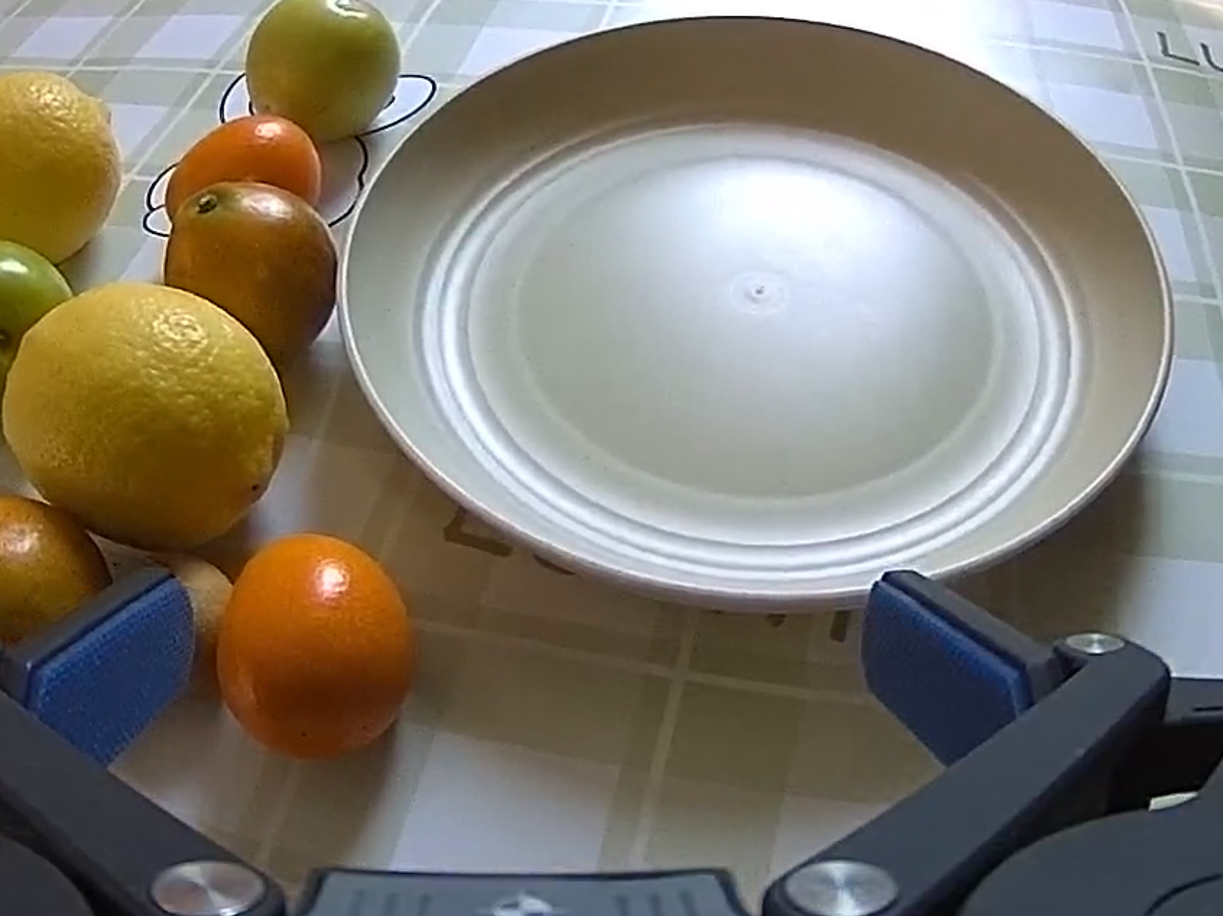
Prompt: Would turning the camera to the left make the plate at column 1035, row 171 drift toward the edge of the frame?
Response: Yes.

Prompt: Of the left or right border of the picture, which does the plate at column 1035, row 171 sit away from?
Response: Left.

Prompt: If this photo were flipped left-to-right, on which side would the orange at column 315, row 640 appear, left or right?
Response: Right.

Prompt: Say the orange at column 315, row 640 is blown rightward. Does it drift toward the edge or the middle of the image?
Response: The middle.

